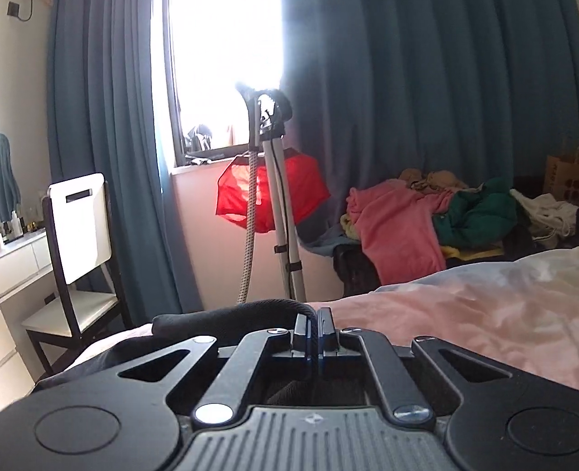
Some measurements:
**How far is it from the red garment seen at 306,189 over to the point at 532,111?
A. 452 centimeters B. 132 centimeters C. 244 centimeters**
B

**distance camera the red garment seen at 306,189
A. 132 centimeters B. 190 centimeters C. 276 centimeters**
A

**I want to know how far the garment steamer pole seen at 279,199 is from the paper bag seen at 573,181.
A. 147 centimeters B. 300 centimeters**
A

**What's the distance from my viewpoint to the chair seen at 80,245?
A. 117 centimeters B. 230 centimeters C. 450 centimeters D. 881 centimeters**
A

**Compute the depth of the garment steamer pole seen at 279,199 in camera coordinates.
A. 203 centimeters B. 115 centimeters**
B

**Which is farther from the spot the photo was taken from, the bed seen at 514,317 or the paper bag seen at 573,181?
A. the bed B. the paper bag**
B

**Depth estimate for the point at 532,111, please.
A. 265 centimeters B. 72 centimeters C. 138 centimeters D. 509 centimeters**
C

